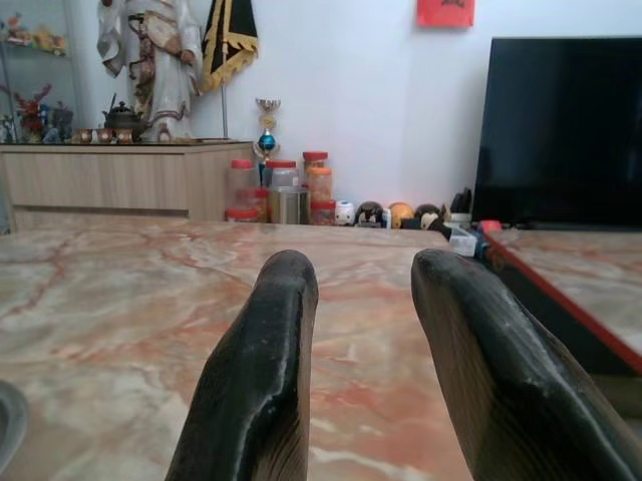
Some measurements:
- the point at column 68, row 237 observed depth: 78.8 cm.
- the point at column 203, row 194 depth: 114.6 cm.
- the point at column 72, row 187 distance from lens: 110.4 cm.
